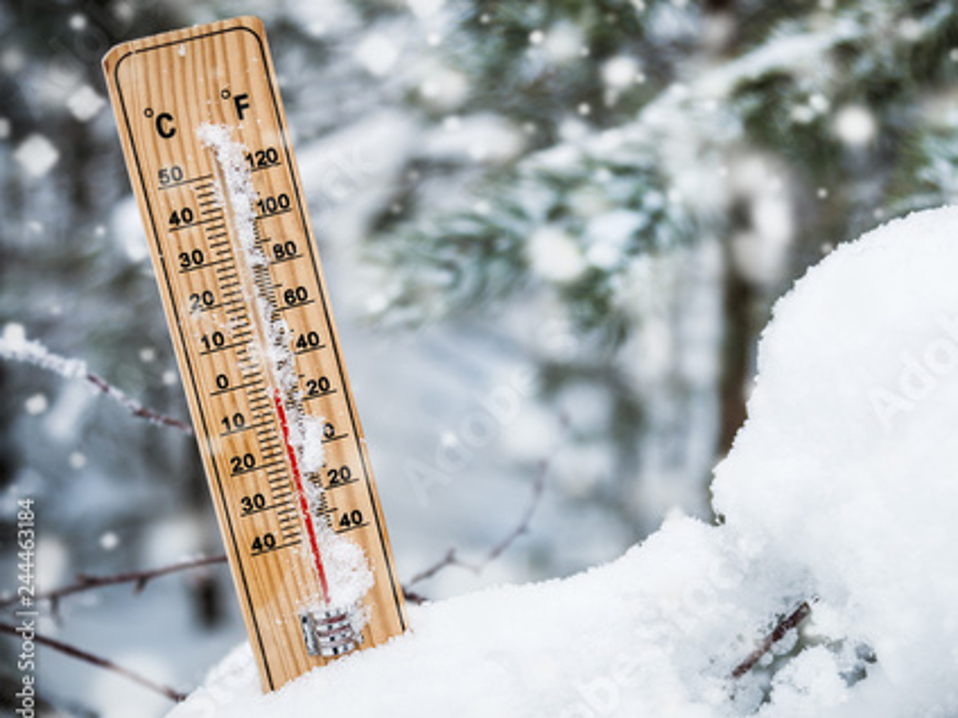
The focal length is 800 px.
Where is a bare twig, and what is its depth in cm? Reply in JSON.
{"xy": [136, 405], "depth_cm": 27.1}
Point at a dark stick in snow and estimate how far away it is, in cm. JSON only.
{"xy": [771, 640], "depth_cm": 19.6}
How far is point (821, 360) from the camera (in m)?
0.200
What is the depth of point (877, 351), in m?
0.195
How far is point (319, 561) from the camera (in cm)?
22.8
